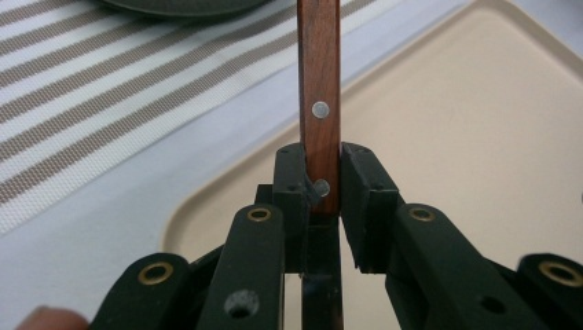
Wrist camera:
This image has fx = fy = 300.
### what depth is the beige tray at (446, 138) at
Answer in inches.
About 8.7in.

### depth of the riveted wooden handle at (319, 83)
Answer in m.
About 0.094m.

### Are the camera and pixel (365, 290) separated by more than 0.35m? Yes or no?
No.

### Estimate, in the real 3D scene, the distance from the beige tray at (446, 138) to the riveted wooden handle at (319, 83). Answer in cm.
About 16.7cm.

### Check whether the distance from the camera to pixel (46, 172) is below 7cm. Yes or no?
No.

